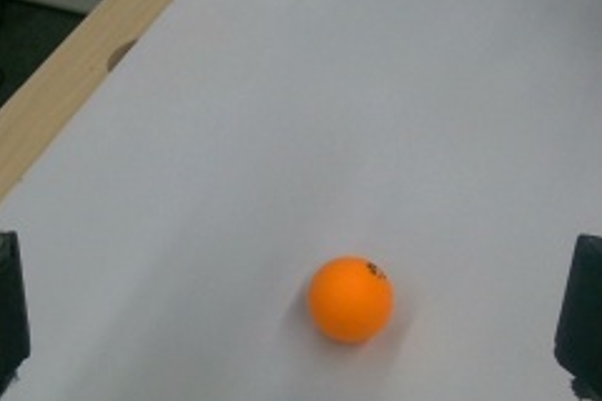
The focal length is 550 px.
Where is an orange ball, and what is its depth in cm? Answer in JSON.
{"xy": [352, 296], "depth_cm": 24.8}
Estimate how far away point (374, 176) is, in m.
0.33
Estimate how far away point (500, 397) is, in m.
0.25
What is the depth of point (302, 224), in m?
0.32
